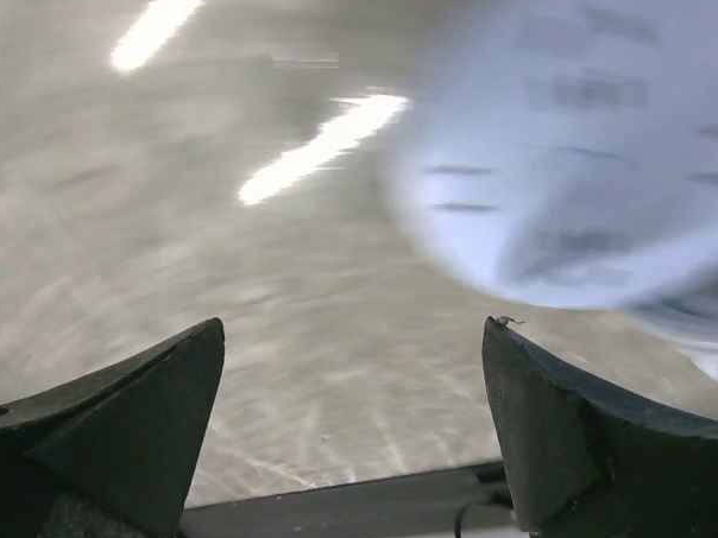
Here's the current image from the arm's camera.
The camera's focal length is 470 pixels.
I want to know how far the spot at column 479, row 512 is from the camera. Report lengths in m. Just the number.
0.385
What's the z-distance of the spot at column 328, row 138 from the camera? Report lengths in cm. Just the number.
16.6
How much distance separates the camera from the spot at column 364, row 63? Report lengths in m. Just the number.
0.145
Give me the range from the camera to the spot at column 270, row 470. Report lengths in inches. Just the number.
15.4
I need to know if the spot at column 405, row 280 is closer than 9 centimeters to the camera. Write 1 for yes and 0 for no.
0
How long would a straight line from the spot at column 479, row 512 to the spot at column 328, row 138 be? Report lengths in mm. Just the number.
352
